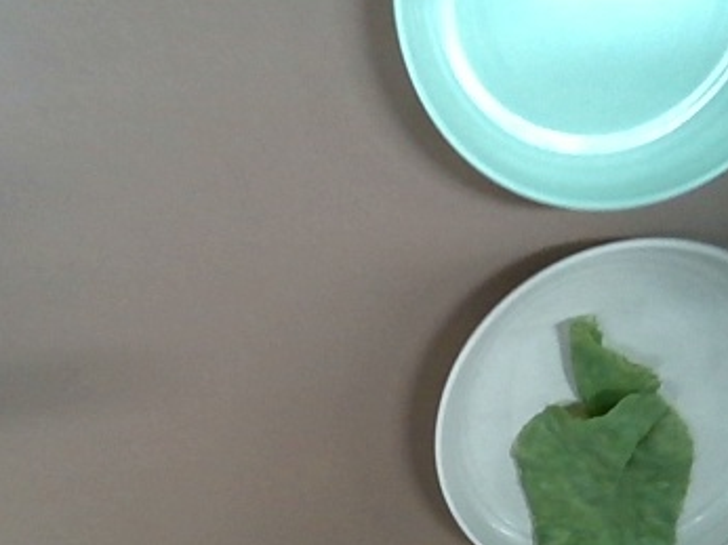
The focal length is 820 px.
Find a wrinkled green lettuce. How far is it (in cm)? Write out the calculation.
Location: (604, 461)
Endpoints: (534, 419), (685, 490)
Size in the image = sqrt((685 - 534)^2 + (490 - 419)^2) = 167 px
Real size ≈ 9.3 cm
Depth = focal length * real size / size in the image = 820 * 9.3 / 167 = 45.7 cm
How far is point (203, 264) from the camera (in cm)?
40.5
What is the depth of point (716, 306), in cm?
41.2
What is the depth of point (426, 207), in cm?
39.9
